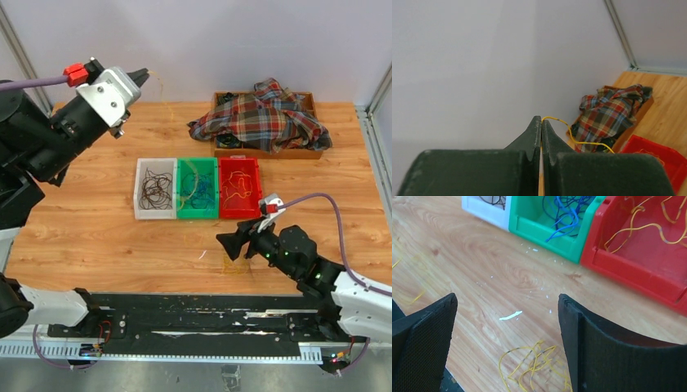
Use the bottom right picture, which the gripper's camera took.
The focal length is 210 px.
Operator: How far are the pincers' tips from the white scrap at (510, 316) in centimetres?
Robot: 15 centimeters
